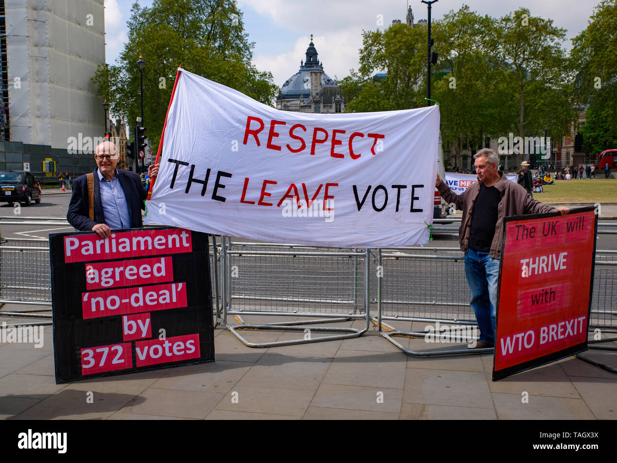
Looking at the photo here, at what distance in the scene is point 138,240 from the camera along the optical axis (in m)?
4.87

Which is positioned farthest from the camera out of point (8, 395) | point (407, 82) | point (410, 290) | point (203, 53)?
point (407, 82)

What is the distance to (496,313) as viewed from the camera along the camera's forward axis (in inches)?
176

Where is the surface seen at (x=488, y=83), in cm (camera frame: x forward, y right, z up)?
(5761, 1843, 1513)

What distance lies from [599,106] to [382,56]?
75.8ft

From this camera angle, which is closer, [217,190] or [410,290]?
[217,190]

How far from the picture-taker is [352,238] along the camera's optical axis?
5.31 metres

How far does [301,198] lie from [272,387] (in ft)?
5.79

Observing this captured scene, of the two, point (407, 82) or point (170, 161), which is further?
point (407, 82)

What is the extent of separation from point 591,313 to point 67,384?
17.2 feet

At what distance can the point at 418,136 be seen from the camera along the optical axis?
5.38 m

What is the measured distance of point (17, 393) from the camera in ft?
14.4

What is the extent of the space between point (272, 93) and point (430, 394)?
189 ft

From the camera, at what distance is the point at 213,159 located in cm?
518

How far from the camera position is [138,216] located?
525 cm

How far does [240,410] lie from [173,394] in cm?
65

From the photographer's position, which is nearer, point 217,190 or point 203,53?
point 217,190

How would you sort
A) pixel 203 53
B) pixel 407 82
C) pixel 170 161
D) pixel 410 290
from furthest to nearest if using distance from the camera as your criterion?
pixel 407 82
pixel 203 53
pixel 410 290
pixel 170 161

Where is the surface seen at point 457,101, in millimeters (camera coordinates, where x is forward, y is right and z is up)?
(57920, 15334, 13417)

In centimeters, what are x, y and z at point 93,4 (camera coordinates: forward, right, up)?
(5486, -2106, 2217)

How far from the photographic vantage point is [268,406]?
414cm

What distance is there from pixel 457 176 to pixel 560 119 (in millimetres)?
45690

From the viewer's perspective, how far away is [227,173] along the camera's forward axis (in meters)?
5.20
